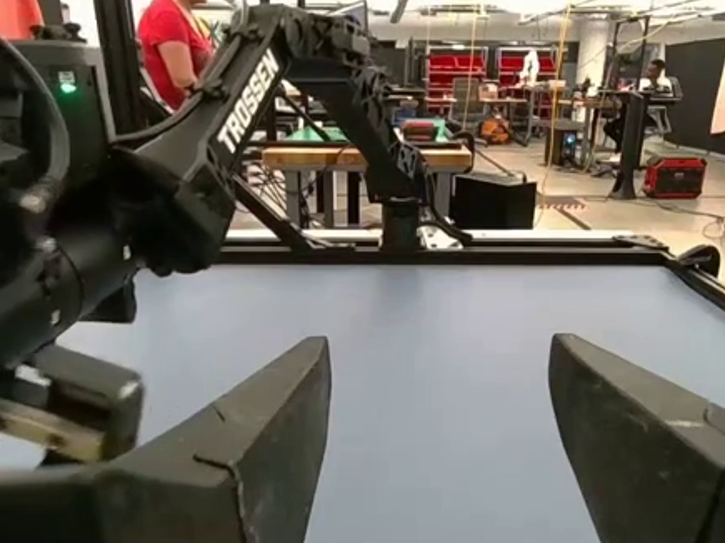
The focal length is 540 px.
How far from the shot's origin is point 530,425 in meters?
0.397

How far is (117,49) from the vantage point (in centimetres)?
70.7

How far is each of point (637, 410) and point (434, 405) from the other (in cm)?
36.3

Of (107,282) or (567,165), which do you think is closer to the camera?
(107,282)

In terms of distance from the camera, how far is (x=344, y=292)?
65.5 cm

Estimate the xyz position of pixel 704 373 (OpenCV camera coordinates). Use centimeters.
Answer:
(30.0, 9.0, 45.9)

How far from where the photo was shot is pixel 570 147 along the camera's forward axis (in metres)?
4.594

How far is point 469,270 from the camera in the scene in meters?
0.724

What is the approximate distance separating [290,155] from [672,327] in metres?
1.542

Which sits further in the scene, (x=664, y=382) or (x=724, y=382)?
(x=724, y=382)

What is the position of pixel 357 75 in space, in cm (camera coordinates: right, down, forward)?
(-0.4, -18.7, 52.1)

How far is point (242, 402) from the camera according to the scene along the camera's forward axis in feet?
0.249

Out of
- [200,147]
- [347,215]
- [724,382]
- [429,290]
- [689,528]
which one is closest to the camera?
[689,528]

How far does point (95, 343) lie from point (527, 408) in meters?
0.410

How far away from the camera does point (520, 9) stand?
13.896 ft

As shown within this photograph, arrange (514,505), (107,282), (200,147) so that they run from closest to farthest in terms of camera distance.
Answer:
(107,282) → (200,147) → (514,505)

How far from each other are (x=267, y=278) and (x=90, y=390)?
0.524m

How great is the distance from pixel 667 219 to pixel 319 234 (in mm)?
3666

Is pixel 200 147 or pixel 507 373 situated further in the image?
pixel 507 373

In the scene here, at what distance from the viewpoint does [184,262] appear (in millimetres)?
305

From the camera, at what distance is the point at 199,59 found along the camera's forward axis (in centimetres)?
218.0

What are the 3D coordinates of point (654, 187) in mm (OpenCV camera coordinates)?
(2375, -686, 4300)

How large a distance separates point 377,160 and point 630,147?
14.069ft
